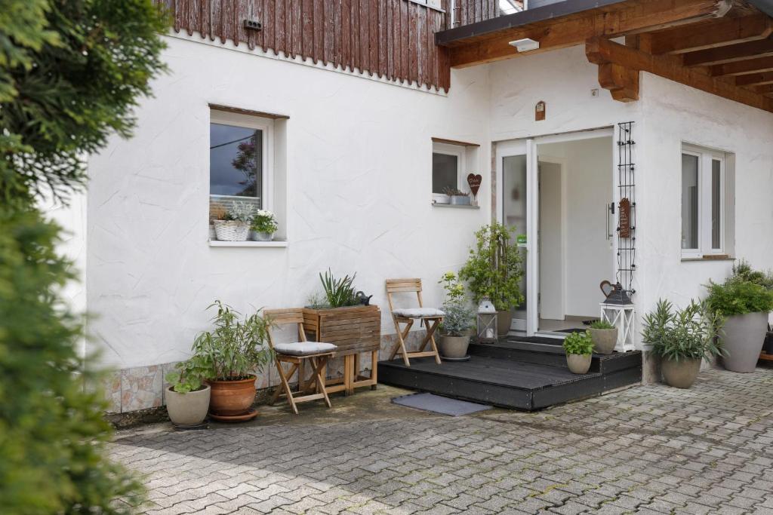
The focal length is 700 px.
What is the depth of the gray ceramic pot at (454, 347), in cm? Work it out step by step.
Opposite edges: (439, 346), (468, 346)
True size ~ 30.9 cm
Size in the image = 468 - 439 = 29 px
Depth = focal length * true size / size in the image = 700 * 30.9 / 29 = 745.9 cm
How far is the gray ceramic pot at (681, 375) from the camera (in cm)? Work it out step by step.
Opposite edges: (660, 370), (700, 370)
True size ~ 38.7 cm
Size in the image = 700 - 660 = 40 px
Depth = focal length * true size / size in the image = 700 * 38.7 / 40 = 677.3 cm
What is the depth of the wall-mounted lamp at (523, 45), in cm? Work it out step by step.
Opposite edges: (511, 46), (538, 41)
True size ~ 26.9 cm
Size in the image = sqrt((538 - 511)**2 + (46 - 41)**2) = 27 px
Depth = focal length * true size / size in the image = 700 * 26.9 / 27 = 697.4 cm
